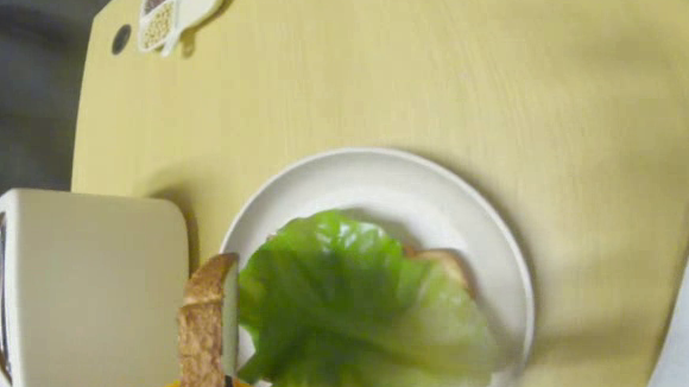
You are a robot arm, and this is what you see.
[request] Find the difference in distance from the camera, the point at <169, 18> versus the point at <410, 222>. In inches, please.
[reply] 6.0
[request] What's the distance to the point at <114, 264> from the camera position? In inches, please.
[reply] 9.8
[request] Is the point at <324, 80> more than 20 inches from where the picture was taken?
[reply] No.
